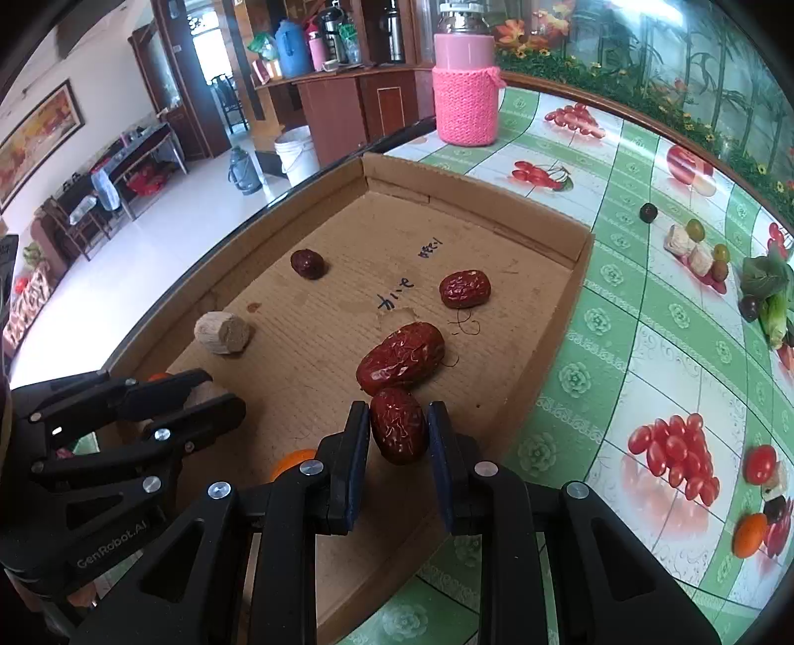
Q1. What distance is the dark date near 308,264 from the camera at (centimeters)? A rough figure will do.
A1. 19 cm.

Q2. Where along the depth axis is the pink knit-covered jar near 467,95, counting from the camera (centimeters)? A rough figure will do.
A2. 25 cm.

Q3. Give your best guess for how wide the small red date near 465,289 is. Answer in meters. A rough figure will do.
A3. 0.03 m.

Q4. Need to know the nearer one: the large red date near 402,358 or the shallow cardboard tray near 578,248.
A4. The large red date.

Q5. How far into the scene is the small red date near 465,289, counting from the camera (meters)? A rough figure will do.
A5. 0.16 m.

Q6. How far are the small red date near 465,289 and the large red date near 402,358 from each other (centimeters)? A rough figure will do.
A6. 6 cm.

